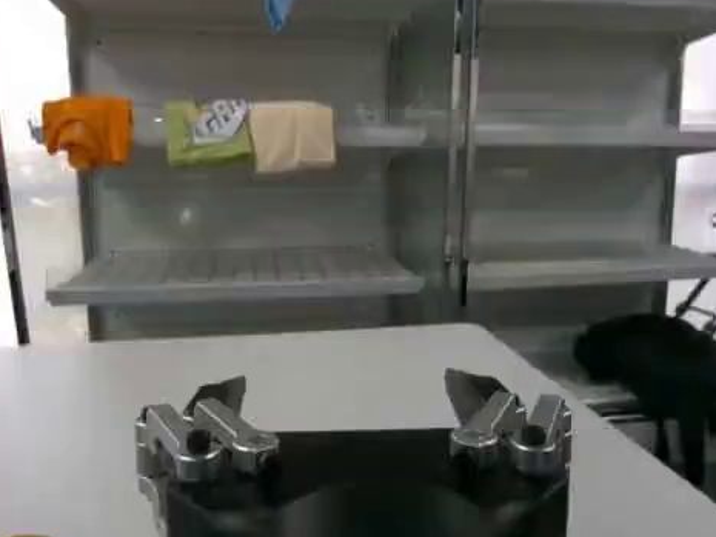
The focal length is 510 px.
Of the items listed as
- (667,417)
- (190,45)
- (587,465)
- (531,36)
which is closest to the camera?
(587,465)

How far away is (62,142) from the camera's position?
1.08 m

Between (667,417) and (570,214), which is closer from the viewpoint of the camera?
(667,417)

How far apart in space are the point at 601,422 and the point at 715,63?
6.678ft

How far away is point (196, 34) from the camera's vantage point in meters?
1.48

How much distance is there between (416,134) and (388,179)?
0.36 m

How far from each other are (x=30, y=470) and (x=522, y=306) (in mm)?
1606

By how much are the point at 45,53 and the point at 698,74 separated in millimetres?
2262

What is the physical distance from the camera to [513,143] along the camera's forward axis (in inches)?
51.69

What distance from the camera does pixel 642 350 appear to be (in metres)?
1.42

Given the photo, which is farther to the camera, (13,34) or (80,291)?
(13,34)

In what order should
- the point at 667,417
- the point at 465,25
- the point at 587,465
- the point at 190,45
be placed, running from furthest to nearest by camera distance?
the point at 190,45, the point at 667,417, the point at 465,25, the point at 587,465

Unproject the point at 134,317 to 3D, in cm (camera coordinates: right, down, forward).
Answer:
(-68.7, 15.2, 153.5)

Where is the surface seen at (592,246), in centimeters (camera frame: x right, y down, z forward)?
(78.4, -7.1, 174.0)

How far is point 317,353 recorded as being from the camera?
642 millimetres

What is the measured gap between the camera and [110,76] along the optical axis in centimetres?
145.4

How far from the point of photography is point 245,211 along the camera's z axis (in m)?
1.56

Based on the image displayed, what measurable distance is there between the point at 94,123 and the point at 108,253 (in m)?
0.53

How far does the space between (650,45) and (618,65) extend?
0.12 metres

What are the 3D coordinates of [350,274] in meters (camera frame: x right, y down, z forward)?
(-0.021, 0.017, 1.329)

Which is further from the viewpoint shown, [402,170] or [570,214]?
[570,214]

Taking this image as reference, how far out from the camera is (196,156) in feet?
3.73

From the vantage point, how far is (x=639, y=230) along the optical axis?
181.7 cm
